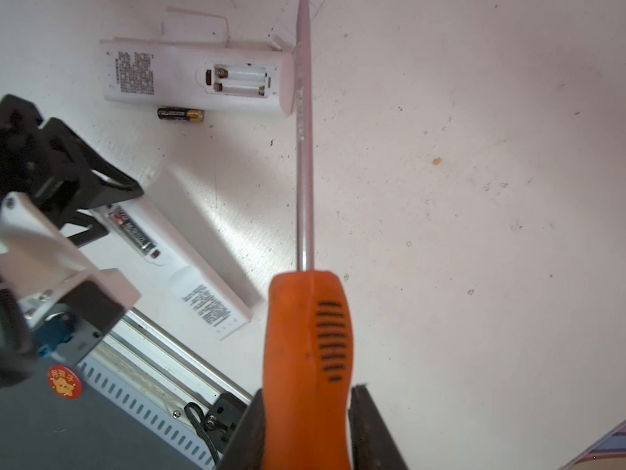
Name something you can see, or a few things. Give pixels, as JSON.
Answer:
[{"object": "screwdriver", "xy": [307, 328]}]

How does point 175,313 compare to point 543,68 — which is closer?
point 543,68

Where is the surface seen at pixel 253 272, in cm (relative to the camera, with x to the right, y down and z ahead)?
(-6.4, 3.8, 32.3)

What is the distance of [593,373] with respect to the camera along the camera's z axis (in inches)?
11.90

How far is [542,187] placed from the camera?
0.268 metres

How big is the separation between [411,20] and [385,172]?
0.389 ft

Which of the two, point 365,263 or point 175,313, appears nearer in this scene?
point 365,263

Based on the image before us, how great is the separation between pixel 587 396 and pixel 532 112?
10.85 inches

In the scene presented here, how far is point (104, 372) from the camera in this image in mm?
378

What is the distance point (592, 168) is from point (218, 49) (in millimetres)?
341

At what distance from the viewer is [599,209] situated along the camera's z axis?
266 mm

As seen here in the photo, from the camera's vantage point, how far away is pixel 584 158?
259 millimetres

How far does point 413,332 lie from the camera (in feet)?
1.038

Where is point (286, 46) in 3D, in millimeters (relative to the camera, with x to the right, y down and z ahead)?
(-24, -158, 268)

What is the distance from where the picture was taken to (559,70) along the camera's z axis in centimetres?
24.7

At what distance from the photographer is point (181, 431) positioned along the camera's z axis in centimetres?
38.4

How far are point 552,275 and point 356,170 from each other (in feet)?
0.685
